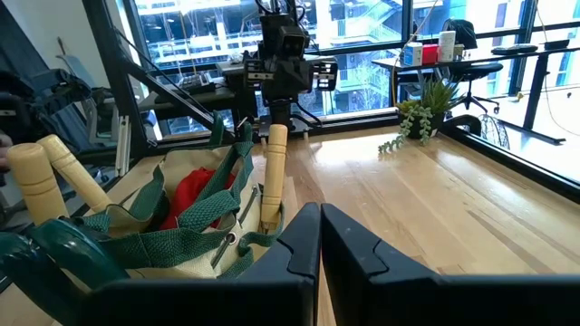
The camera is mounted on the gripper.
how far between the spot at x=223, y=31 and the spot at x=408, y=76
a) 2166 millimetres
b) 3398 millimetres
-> a
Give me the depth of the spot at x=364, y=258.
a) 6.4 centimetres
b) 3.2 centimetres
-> a
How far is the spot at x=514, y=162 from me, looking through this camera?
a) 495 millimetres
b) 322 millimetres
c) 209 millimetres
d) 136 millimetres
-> a
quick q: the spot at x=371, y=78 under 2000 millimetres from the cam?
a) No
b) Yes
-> a
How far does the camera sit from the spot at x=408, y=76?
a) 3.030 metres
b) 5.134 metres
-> a
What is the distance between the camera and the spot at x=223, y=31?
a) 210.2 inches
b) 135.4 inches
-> b
